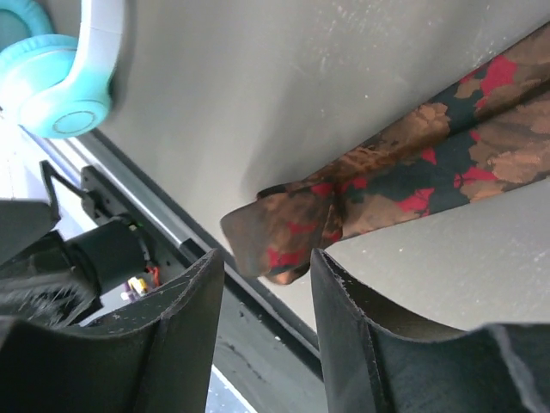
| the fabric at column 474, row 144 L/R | right |
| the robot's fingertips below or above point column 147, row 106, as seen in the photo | below |
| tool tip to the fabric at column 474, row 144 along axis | 3.2 cm |
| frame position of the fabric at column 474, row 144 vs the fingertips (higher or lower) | higher |
